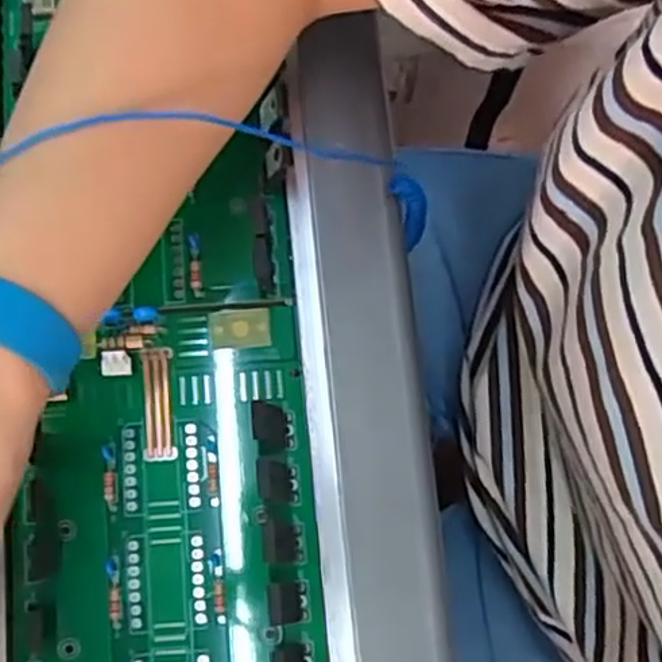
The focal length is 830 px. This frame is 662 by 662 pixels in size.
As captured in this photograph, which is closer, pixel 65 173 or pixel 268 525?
pixel 65 173

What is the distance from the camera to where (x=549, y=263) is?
12.25 inches

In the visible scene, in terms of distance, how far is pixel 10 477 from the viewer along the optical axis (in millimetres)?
231

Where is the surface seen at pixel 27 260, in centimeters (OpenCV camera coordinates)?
(-9.3, -2.1, 25.0)

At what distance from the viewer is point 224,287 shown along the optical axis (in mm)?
358

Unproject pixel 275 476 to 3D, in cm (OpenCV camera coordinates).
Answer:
(-2.2, 5.8, 31.9)

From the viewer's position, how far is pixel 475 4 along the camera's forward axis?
30.4 centimetres

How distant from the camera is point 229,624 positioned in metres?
0.318

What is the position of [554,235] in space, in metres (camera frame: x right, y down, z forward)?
(0.079, -0.033, 0.307)

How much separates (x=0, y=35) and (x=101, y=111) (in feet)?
0.585

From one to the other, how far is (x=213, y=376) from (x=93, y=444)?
57 mm

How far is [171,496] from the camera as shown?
332mm

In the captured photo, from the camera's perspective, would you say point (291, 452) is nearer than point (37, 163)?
No

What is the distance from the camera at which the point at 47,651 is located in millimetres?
310

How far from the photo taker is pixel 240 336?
353mm

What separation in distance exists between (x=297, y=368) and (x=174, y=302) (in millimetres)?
60

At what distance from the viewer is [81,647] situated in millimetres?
313

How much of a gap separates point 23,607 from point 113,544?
0.043m

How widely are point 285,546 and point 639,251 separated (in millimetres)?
162

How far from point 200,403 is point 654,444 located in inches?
6.92
